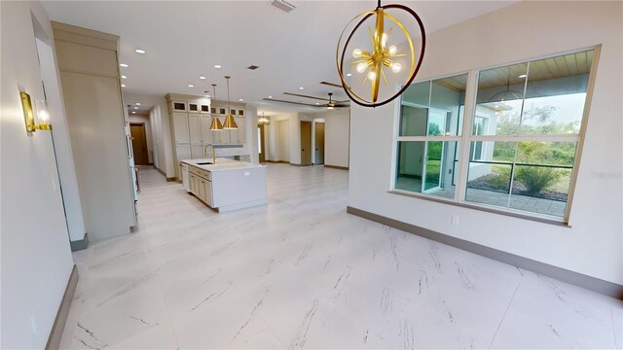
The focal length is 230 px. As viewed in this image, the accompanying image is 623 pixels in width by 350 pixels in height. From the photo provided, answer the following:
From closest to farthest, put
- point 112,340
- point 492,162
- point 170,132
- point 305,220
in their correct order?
point 112,340
point 492,162
point 305,220
point 170,132

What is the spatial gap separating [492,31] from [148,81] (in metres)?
6.71

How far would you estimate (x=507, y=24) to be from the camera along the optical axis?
2.54 meters

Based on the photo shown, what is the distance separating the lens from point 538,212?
2613 mm

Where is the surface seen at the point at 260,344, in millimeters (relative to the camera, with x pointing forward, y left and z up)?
(1652, 360, -1198)

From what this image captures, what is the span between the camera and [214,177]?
14.4 ft

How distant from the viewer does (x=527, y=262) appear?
2568mm

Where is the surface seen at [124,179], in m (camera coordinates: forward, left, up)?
(3.43, 2.74, -0.06)

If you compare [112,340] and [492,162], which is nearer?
[112,340]

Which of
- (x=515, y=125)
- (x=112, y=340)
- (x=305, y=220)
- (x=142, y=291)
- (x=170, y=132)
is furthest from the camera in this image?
(x=170, y=132)

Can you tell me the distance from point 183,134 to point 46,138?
19.2 feet

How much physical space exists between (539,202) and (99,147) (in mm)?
5814

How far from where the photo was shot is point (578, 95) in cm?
237

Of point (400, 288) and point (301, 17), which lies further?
point (301, 17)

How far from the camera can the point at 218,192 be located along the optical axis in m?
4.48

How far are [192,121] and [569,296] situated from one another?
8985 millimetres

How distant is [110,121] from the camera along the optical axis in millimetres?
3234

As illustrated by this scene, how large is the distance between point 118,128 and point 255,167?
229cm

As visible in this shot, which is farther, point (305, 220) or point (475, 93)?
point (305, 220)

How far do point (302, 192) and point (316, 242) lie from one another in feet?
10.1

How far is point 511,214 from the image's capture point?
8.70 feet

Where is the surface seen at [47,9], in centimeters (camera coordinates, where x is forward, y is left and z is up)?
(255, 287, 180)

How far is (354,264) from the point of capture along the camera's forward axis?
8.82 ft
